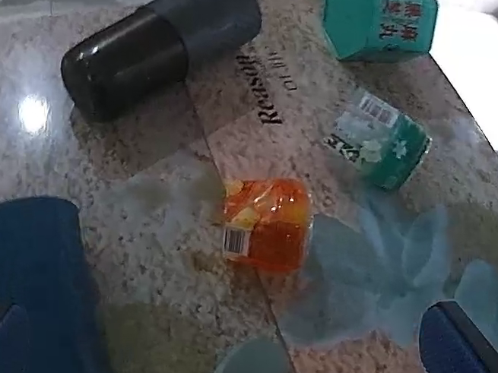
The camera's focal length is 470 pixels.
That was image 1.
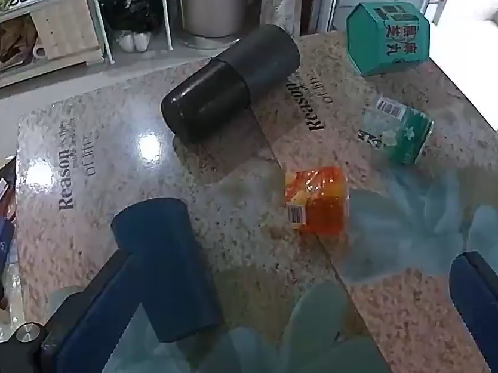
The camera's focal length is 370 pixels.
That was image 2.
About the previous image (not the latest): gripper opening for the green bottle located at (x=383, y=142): 76 mm.
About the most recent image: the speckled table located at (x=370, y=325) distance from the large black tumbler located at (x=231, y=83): 296 mm.
